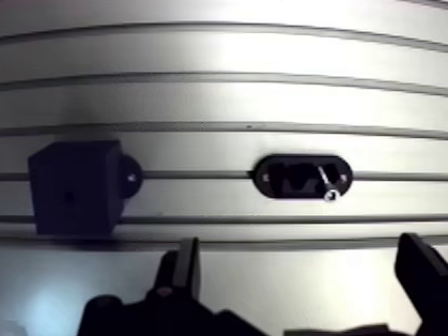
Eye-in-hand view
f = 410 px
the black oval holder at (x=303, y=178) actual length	0.11 m
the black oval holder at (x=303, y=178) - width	0.04 m
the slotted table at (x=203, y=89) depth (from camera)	0.39 m
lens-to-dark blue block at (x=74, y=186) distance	0.34 m
